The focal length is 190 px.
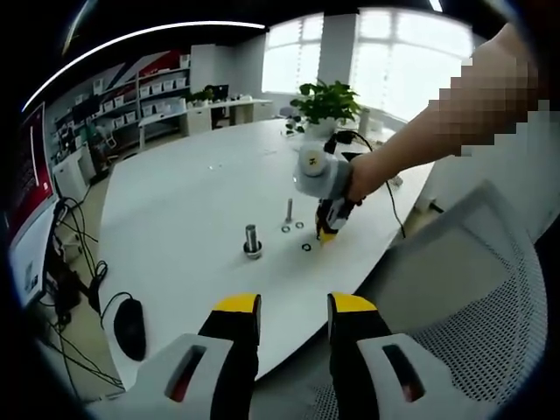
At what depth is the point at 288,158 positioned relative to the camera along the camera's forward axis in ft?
2.315

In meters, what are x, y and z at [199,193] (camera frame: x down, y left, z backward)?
(-0.054, 0.263, -0.479)

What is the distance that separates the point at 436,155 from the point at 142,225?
0.623 metres

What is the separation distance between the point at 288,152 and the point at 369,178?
573 millimetres

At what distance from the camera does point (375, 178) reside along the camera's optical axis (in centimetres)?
24.3

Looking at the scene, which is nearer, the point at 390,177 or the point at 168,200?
the point at 390,177

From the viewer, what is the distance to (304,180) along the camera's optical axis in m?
0.246

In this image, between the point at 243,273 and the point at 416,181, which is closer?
the point at 243,273

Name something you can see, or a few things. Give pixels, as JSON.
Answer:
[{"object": "red panel", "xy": [31, 165]}]

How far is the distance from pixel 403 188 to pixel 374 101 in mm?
2199

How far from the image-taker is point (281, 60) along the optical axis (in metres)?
2.879

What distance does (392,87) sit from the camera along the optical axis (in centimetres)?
178.4

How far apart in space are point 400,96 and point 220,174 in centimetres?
249.8

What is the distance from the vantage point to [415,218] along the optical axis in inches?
65.80

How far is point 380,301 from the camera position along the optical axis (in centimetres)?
27.3

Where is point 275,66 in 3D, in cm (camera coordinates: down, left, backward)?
(-312.4, 34.7, -304.8)

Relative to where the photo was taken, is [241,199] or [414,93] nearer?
[241,199]

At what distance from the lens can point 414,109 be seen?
1729 millimetres
